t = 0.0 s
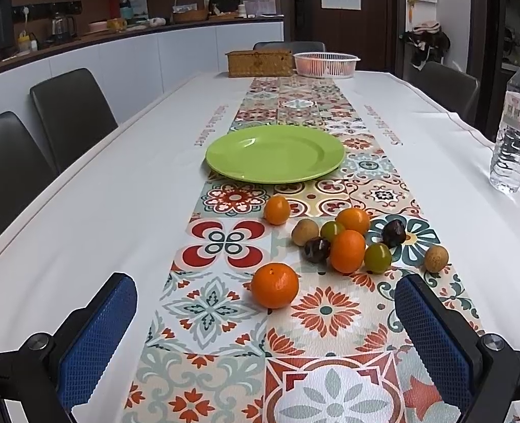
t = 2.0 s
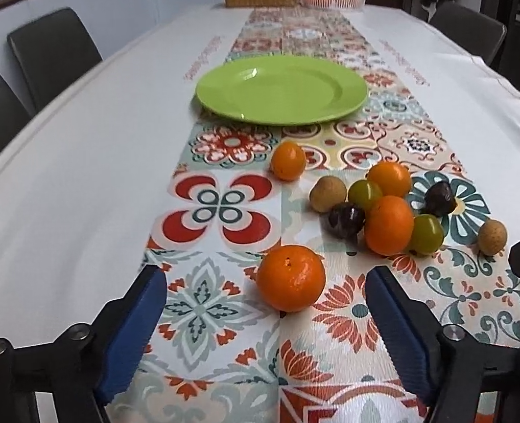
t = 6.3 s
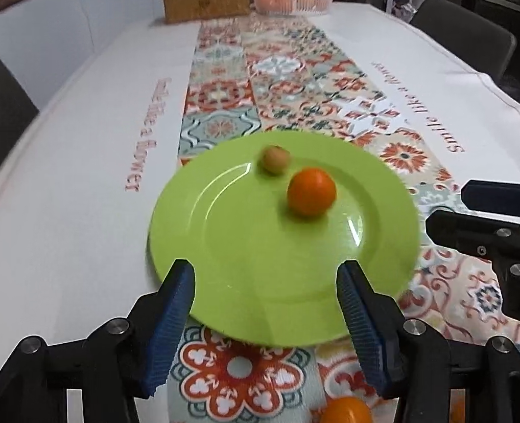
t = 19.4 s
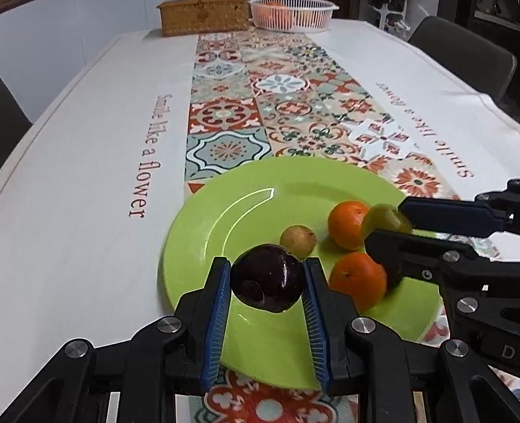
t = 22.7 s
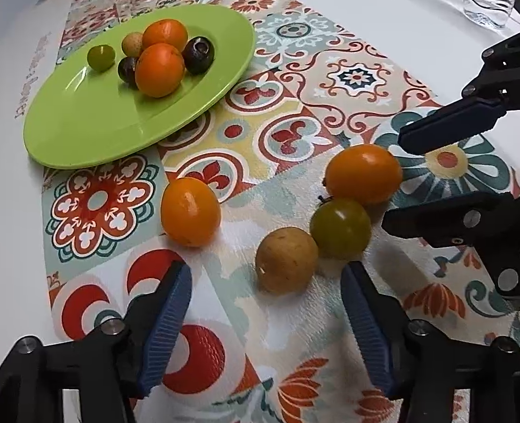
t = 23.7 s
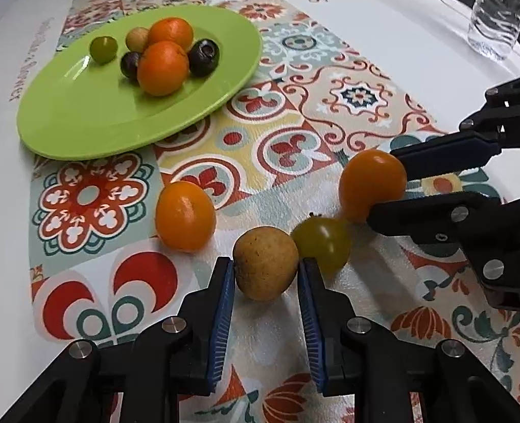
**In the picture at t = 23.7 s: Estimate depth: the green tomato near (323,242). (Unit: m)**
0.130 m

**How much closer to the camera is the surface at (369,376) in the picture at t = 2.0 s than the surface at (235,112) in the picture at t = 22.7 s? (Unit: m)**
0.052 m

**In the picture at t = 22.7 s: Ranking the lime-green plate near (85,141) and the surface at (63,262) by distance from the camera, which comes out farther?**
the lime-green plate near (85,141)

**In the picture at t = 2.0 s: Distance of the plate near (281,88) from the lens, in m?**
0.393 m

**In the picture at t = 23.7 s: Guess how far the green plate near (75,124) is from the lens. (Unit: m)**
0.201 m

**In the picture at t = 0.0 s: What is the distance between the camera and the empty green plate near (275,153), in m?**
0.510 m

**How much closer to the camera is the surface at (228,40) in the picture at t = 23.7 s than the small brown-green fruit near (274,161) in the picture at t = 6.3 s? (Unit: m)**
0.052 m

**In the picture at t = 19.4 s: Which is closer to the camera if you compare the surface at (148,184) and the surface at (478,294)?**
the surface at (478,294)

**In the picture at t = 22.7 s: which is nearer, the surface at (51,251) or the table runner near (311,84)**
the surface at (51,251)

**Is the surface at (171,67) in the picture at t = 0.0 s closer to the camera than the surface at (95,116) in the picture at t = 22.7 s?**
no

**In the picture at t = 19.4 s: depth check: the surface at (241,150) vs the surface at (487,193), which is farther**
the surface at (241,150)

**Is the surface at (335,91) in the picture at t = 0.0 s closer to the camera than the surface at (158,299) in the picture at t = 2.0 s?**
no

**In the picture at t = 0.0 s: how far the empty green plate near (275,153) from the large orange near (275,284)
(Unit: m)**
0.305 m

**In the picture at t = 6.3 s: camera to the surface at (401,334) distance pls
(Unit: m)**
0.077 m

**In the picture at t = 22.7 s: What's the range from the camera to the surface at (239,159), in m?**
0.182 m

